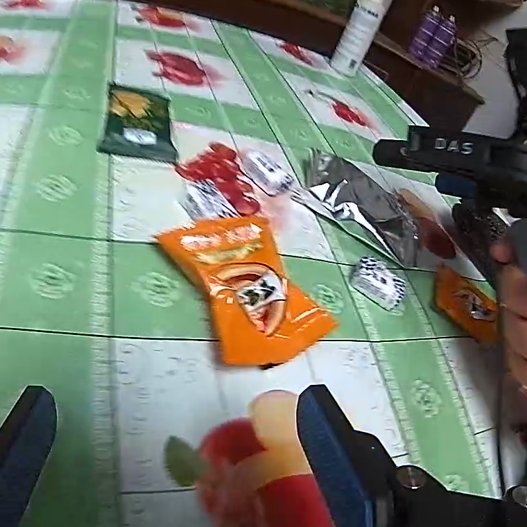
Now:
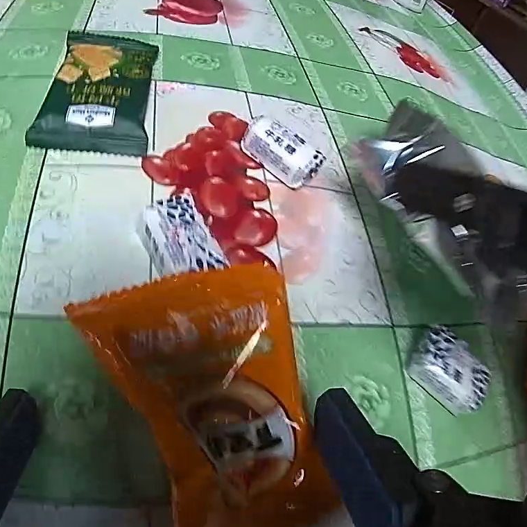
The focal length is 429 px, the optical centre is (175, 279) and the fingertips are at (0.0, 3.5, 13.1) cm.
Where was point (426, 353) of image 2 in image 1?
[361, 269]
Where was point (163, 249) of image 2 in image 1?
[201, 206]
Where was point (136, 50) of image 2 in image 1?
[156, 100]
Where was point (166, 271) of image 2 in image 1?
[203, 217]
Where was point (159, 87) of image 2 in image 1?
[174, 124]
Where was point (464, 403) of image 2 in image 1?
[392, 299]
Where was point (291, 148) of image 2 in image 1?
[271, 169]
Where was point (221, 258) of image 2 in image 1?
[235, 212]
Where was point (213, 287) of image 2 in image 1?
[233, 223]
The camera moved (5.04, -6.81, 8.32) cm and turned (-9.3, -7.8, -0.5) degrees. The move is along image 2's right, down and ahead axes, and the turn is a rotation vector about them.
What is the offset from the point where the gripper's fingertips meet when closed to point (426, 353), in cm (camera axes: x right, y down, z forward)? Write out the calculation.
Match in image 1: (361, 269)
Lens distortion: too large to triangulate
Depth: about 13.5 cm
Right of the camera: about 9.2 cm
Down from the camera: about 2.7 cm
Offset = (right, down, depth) - fingertips = (9.2, 2.7, 13.5) - (0.0, 3.5, 13.1) = (9.2, -0.8, 0.4) cm
Between the fingers? no
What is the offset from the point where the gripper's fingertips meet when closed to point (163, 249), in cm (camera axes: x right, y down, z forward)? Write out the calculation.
Match in image 1: (201, 206)
Lens distortion: small
Corrected for the turn = (201, 206) rotated by (9.3, 7.8, 0.5) degrees = (264, 130)
Disparity in y = 130 - 249 = -119 px
Pixels from centre = 130 - 279 = -149 px
Depth = (focal length * move down - pixels from centre * move ahead) / disparity = (429 * (-6.81) - (-149) * 8.32) / (-119) = (-2921.49 - (-1239.68)) / (-119) = -1681.81 / (-119) = 14.1 cm
Right of the camera = (x - centre x) * depth / focal length = (163 - 175) * 14.1 / 429 = -0.4 cm
Down from the camera = (y - centre y) * depth / focal length = (249 - 279) * 14.1 / 429 = -1.0 cm
Offset = (right, down, depth) - fingertips = (-0.4, -1.0, 14.1) - (0.0, 3.5, 13.1) = (-0.4, -4.5, 1.0) cm
Between the fingers? no
